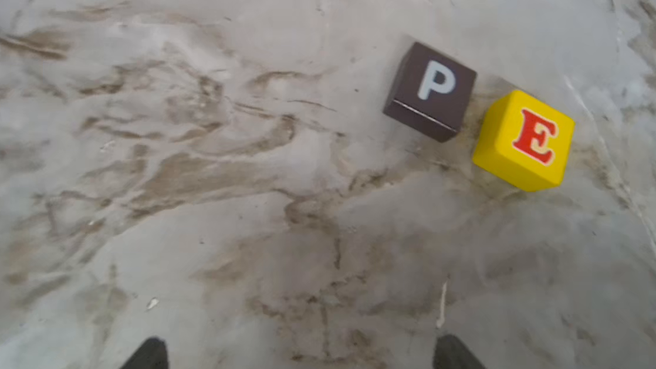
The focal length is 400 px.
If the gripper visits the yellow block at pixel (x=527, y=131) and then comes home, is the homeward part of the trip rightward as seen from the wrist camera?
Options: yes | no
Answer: no
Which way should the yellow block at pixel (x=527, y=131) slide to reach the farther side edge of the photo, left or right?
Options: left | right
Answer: left
